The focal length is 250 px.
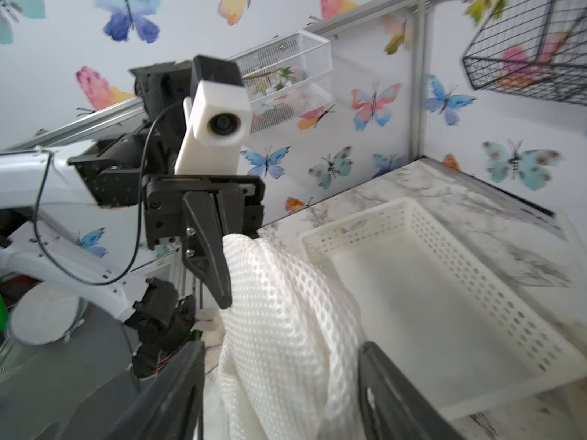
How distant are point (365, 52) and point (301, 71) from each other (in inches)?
8.81

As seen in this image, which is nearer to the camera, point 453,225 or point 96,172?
point 96,172

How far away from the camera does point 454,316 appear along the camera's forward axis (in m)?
0.427

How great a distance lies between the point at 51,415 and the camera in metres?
0.453

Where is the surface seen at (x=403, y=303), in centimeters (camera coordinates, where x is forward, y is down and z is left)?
(46.2, 14.0, -19.6)

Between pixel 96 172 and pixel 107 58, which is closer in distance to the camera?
pixel 96 172

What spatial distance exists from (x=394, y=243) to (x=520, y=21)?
1.403ft

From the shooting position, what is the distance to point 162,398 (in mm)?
64

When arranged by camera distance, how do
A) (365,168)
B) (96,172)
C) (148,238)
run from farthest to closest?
(365,168) → (96,172) → (148,238)

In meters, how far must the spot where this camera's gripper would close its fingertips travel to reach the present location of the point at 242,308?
0.041

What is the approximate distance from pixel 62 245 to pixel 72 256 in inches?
0.78

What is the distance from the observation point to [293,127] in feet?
2.249

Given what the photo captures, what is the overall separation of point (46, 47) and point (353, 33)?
2.158ft

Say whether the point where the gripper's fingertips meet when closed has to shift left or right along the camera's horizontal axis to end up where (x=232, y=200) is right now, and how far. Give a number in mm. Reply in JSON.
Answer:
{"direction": "left", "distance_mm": 37}

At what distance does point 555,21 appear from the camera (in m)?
0.407

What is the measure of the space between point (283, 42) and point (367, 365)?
0.589 m

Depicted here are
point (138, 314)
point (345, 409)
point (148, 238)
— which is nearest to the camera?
point (345, 409)

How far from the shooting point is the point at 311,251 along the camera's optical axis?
565 millimetres

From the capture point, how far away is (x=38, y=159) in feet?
0.747

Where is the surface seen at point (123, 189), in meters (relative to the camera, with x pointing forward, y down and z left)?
(0.228, -0.029, 0.167)

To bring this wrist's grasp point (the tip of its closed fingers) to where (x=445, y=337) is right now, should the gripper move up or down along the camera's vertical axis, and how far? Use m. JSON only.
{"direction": "down", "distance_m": 0.121}

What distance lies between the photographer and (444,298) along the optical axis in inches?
17.79

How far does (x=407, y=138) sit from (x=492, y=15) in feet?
1.078

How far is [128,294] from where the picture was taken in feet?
1.279

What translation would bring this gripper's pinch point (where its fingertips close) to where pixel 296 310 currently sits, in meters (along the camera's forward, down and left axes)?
(0.005, -0.016, -0.008)

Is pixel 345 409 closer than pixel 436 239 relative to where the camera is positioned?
Yes

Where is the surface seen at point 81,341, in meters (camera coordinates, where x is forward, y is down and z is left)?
(0.569, 0.280, 0.524)
